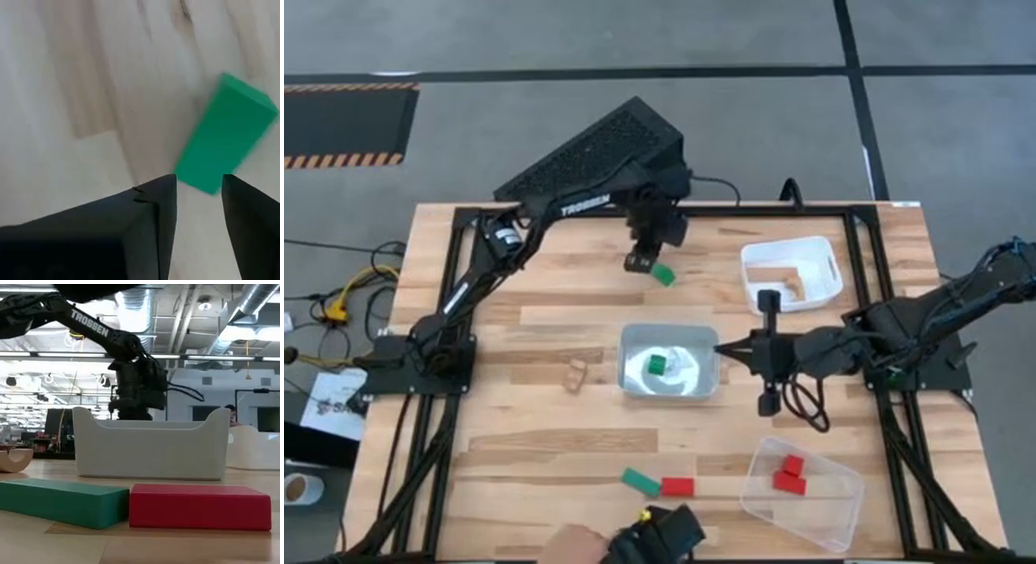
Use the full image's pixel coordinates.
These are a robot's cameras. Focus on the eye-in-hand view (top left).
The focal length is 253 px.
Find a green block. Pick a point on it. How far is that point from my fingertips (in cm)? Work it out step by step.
Where the fingertips would meet: at (200, 186), depth ≈ 11.0 cm
Green block: at (226, 133), depth ≈ 12.7 cm
Forward = object depth − fingertip depth = 12.7 − 11.0 = 1.7 cm
Right of the fingertips ≈ 1.4 cm
Down from the fingertips ≈ -2.4 cm
Total distance = √(forward² + right² + down²) = √(1.7² + 1.4² + (-2.4)²) = 3.3 cm
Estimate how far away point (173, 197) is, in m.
0.09
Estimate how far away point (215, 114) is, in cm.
12.4
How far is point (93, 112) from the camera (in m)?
0.14
